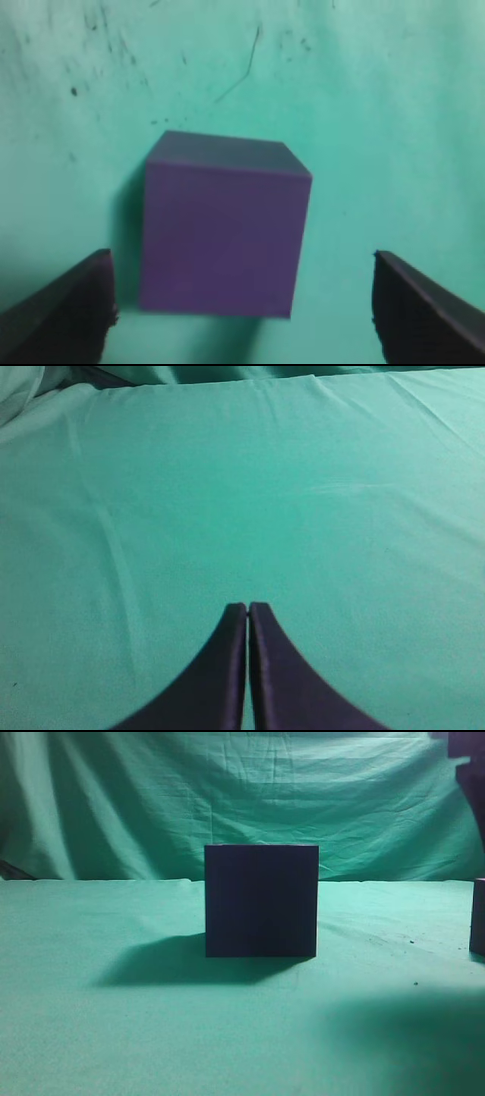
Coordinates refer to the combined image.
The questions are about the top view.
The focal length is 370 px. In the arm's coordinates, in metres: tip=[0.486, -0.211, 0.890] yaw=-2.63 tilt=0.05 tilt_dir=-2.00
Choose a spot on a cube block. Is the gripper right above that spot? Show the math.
Cube block: at (220, 239)
Where the gripper would land: (239, 239)
Error right in the image ≈ -0.007 m
Error up in the image ≈ 0.000 m
Image right, in the arm's axes = (cos(yaw), sin(yaw)) = (cos(-2.63), sin(-2.63)) = (-0.872, -0.490)
Image up, in the arm's axes = (-sin(yaw), cos(yaw)) = (0.490, -0.872)
Move = error right × image right + error up × image up = -0.007 × (-0.872, -0.490) + 0.000 × (0.490, -0.872) = (0.006, 0.003) m
New position = tip + move = (0.486, -0.211) + (0.006, 0.003) = (0.492, -0.208) m
Distance to move = √(0.006² + 0.003²) = 0.007 m
Lined up (within 0.02 m)? 0.007 < 0.02, so yes
